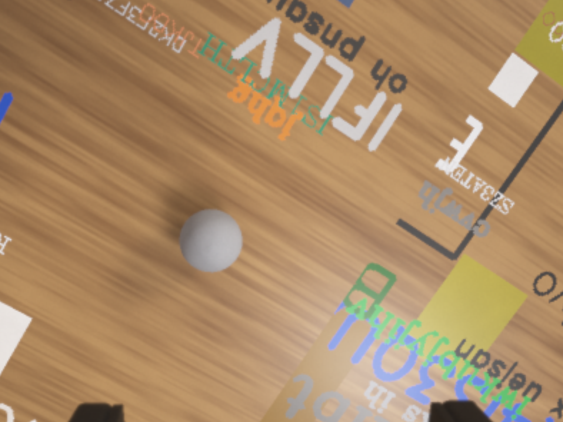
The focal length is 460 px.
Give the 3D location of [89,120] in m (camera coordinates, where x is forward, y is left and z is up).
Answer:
(0.186, 0.080, 0.037)

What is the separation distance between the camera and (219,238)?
17.7 cm

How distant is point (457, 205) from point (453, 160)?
0.02 meters

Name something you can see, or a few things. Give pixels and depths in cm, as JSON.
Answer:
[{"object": "ball", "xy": [210, 241], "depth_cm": 17.6}]

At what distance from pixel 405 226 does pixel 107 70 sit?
0.475ft

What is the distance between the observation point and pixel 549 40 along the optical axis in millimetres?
217

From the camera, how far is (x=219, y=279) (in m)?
0.20

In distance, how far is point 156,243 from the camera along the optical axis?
0.20 metres

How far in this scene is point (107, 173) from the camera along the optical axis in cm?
19.0

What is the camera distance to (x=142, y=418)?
206 mm

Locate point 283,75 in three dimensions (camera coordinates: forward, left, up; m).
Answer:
(0.198, 0.000, 0.056)

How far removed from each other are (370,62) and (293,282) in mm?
100

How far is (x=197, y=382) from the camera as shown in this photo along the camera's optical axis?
8.22 inches

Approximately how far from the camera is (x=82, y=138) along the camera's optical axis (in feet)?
0.61
